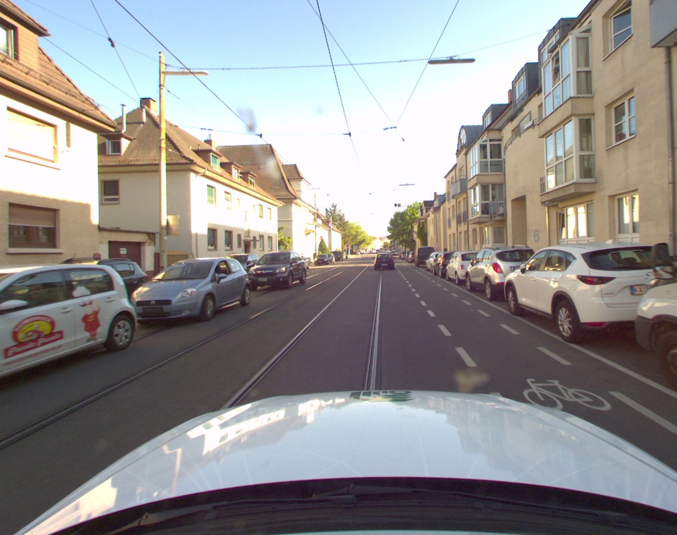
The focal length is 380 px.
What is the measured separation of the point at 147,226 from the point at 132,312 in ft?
61.9

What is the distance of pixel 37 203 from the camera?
1349 centimetres

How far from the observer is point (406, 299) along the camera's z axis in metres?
11.9

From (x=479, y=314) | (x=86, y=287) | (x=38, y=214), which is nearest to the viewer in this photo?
(x=86, y=287)

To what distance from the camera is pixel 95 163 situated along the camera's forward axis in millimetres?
16064

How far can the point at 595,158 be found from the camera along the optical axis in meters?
11.2

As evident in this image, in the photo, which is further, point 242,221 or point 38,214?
point 242,221

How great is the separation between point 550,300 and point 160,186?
19013 millimetres

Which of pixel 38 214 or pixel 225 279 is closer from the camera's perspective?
pixel 225 279

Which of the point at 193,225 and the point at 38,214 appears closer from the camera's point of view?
the point at 38,214

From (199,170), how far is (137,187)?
12.1 feet

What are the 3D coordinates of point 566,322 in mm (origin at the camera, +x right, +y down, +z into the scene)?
(3854, 912, 6057)

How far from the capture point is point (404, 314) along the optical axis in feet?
29.9

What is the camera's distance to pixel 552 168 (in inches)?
517

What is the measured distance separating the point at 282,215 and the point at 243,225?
58.2 feet

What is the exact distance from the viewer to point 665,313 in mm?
3843

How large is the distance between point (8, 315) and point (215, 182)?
23157mm

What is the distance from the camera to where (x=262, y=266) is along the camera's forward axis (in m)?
16.4

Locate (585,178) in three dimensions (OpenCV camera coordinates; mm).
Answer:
(9211, -3273, 13042)

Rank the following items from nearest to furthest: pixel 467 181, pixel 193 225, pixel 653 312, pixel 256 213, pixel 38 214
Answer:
pixel 653 312 < pixel 38 214 < pixel 193 225 < pixel 467 181 < pixel 256 213

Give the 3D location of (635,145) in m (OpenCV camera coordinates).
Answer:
(8.01, -3.22, 9.25)

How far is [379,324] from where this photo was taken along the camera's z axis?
25.2ft

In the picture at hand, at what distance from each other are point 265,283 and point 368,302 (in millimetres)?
6333
